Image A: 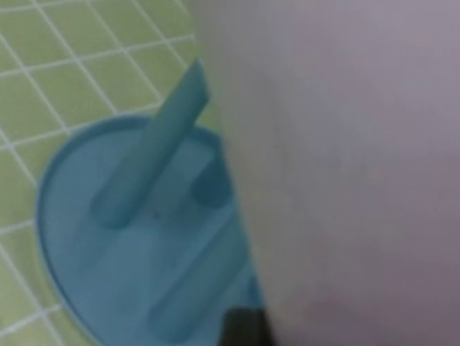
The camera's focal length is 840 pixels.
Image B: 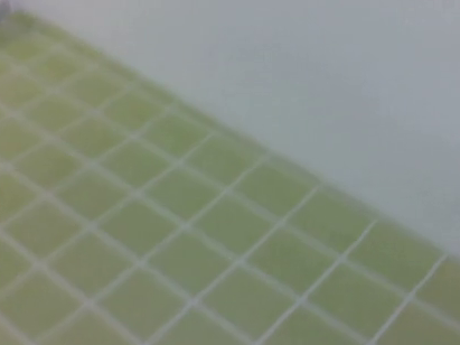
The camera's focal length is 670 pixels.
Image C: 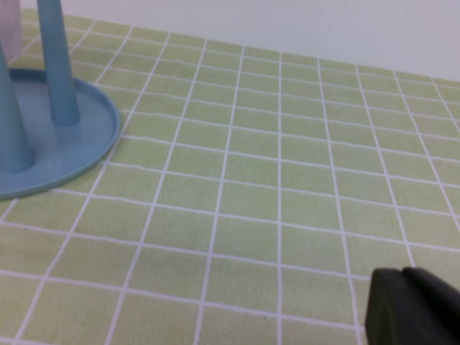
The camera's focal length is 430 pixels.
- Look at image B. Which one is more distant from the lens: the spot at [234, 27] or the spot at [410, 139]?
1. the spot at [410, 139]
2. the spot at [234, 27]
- 2
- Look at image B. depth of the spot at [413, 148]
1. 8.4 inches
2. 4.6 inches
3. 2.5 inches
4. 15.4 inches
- 4
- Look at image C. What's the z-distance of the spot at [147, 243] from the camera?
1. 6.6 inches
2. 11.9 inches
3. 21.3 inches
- 2
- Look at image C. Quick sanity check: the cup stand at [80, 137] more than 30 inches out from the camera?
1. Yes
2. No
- 2
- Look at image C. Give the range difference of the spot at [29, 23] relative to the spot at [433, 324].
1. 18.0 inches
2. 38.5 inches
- 1
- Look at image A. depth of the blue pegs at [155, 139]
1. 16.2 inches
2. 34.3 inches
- 1
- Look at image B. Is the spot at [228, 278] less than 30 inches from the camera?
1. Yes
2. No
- 1
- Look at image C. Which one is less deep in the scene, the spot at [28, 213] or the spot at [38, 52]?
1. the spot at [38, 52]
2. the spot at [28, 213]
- 2
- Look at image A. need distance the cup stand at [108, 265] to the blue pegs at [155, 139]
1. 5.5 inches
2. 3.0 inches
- 2
